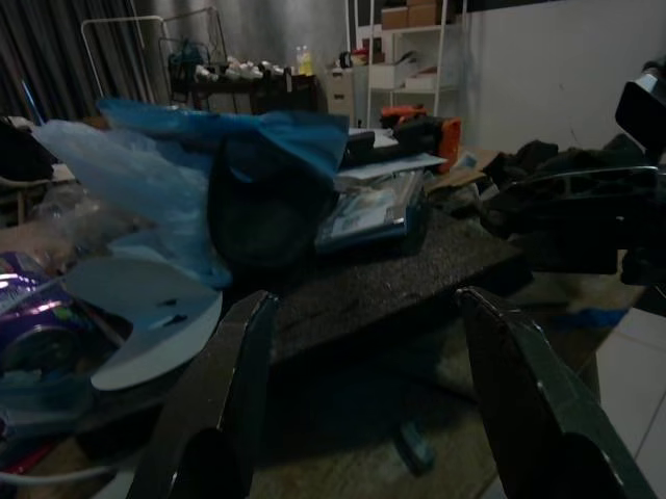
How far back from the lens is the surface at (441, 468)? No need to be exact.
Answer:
21 centimetres.
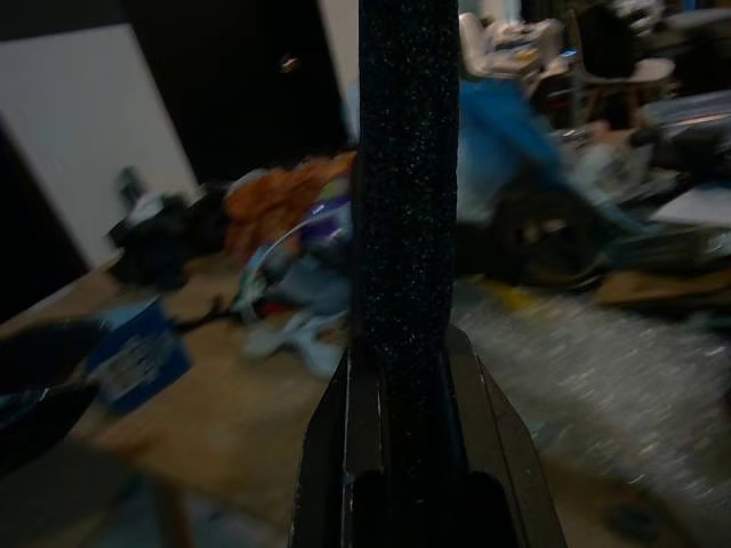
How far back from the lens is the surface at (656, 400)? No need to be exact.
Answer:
21 centimetres.
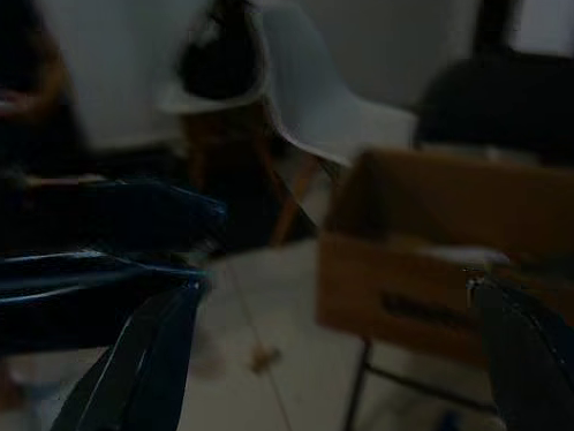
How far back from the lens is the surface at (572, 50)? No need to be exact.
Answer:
79 centimetres.
